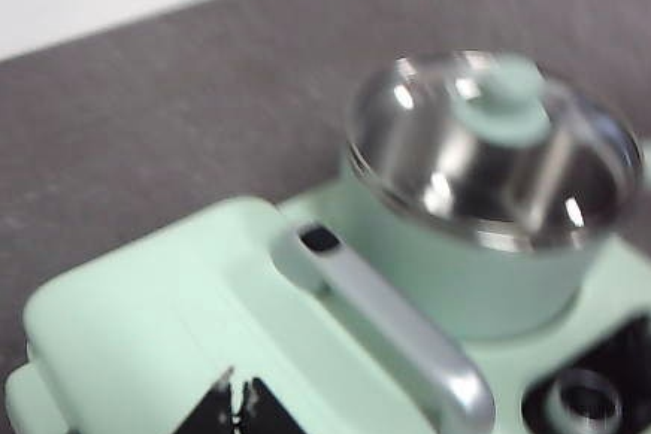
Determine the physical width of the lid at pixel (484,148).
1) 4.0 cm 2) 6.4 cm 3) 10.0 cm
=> 3
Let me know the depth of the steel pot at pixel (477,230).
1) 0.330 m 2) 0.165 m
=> 1
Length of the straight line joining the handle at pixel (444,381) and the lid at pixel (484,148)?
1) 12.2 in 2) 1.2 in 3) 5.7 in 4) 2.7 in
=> 3
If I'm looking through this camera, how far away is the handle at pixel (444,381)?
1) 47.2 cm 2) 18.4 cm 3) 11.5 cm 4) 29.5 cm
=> 4
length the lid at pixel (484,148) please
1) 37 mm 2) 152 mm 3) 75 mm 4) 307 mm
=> 2
